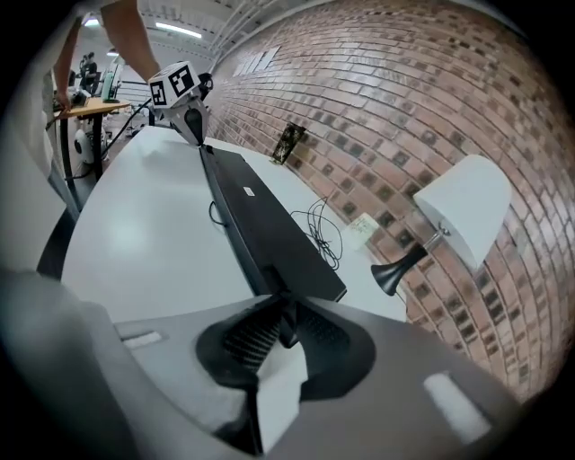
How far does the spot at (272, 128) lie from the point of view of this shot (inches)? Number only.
28.1
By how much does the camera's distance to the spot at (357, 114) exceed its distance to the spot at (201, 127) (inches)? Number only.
5.6
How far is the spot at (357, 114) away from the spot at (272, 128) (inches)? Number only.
20.2
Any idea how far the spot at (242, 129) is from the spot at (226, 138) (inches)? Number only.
13.3
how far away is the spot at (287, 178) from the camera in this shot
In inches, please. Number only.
19.9
